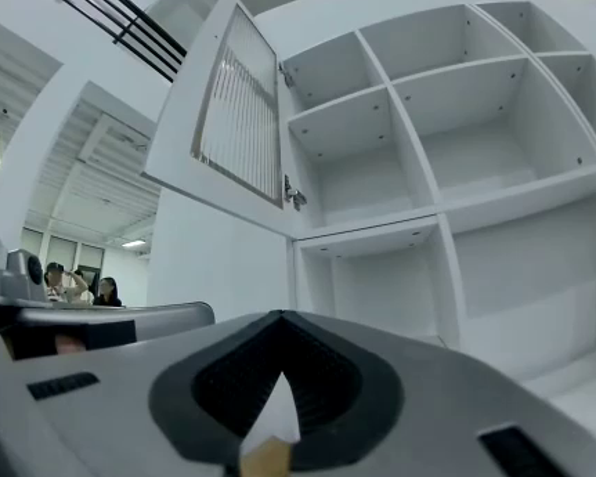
The camera is separated from pixel [101, 249] by 503.2 centimetres.
The distance between the lens and pixel [303, 217] is 48.7 centimetres.
Looking through the camera, pixel [209, 244] is about 90.2 centimetres away.
Looking through the camera, pixel [137, 101] is about 110.7 centimetres away.
The range offset of pixel [114, 183] beyond pixel [284, 24] is 111.8 centimetres.
From the viewpoint of this photo, pixel [145, 205] is 303.6 centimetres away.
